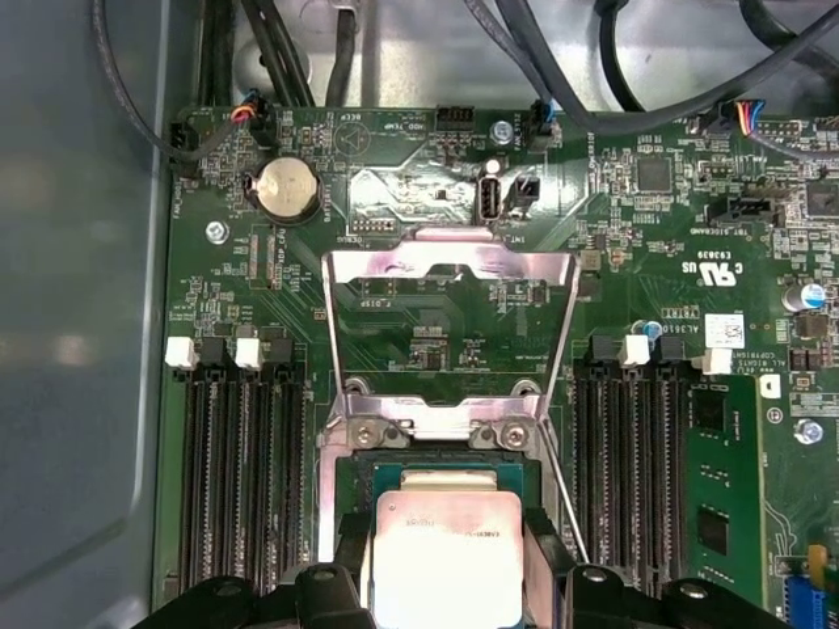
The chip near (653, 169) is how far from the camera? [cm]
Maybe 17.5 centimeters.
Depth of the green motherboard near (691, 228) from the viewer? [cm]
Roughly 17.4 centimeters.
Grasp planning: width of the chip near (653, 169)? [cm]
Somewhere near 1.1 centimeters.
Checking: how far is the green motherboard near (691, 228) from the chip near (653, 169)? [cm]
I'd say 2.4 centimeters.
